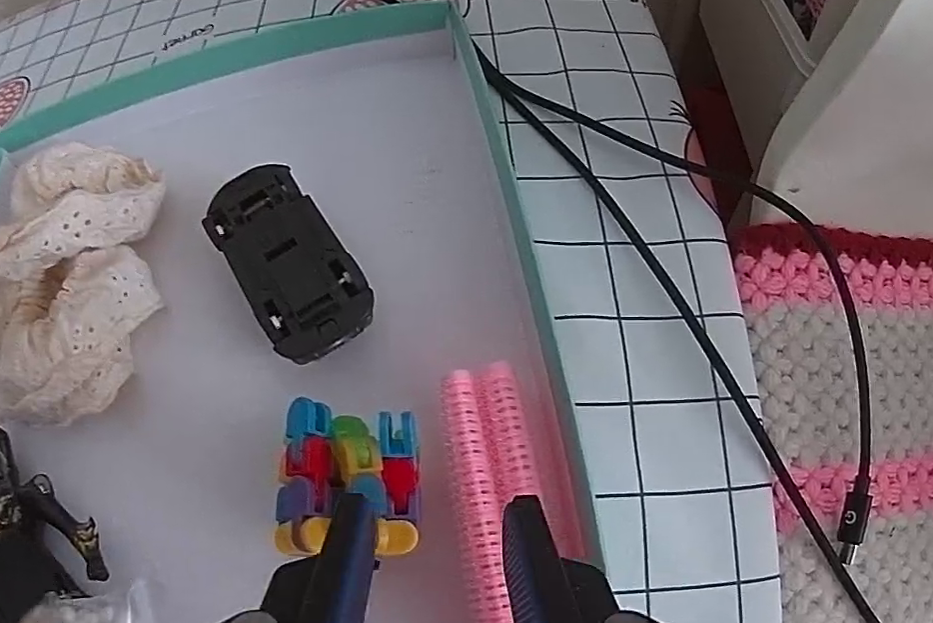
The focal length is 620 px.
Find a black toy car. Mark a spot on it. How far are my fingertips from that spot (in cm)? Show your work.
Where the fingertips would meet: at (437, 519), depth ≈ 12.9 cm
Black toy car: at (307, 288), depth ≈ 17.8 cm
Ahead = object depth − fingertip depth = 17.8 − 12.9 = 4.9 cm
Right of the fingertips ≈ -3.8 cm
Down from the fingertips ≈ -5.5 cm
Straight-line distance = √(ahead² + right² + down²) = √(4.9² + (-3.8)² + (-5.5)²) = 8.3 cm
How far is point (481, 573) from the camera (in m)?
0.149
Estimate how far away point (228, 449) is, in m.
0.190
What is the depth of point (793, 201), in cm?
18.6
